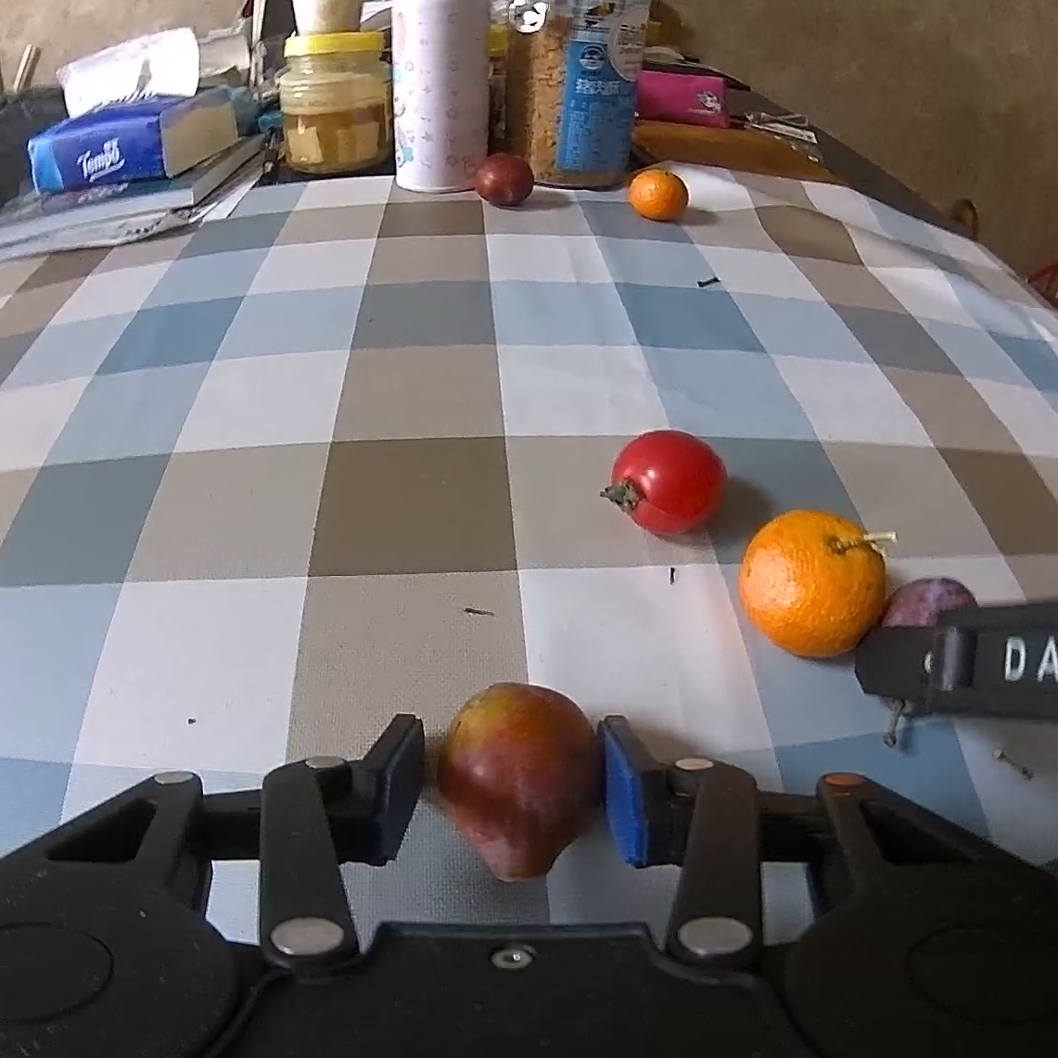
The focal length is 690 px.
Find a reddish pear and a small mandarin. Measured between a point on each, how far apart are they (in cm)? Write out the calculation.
Reddish pear: pixel (516, 779), depth: about 12.6 cm
Small mandarin: pixel (658, 195), depth: about 38.0 cm
Gap across the image: about 28.8 cm
Depth gap = 38.0 - 12.6 = 25.4 cm
Distance = sqrt(gap across the image^2 + depth gap^2) = sqrt(28.8^2 + 25.4^2) = 38.4 cm
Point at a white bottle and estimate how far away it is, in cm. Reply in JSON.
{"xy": [440, 88], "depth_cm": 36.1}
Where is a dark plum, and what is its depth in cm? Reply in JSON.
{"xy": [505, 181], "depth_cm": 38.0}
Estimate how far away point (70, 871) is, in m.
0.061
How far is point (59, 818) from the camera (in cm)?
14.5
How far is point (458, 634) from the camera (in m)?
0.191
